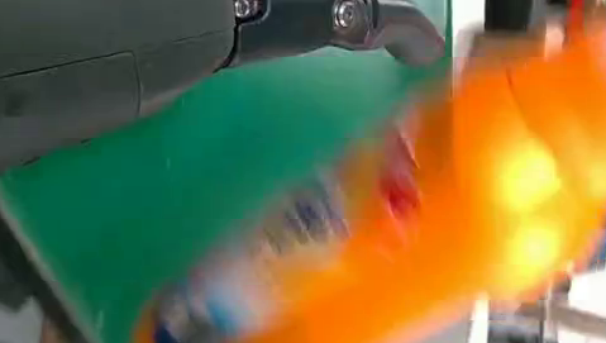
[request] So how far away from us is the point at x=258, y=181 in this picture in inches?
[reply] I'd estimate 19.3 inches.
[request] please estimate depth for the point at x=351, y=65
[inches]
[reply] It's 24.4 inches away.
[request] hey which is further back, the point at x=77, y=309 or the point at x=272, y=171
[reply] I think the point at x=272, y=171.
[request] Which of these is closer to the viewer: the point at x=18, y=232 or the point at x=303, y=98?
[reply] Pretty sure it's the point at x=18, y=232.
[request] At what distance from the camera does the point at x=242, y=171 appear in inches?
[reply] It's about 18.4 inches away.
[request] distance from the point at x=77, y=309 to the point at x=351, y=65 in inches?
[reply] Roughly 16.0 inches in a straight line.
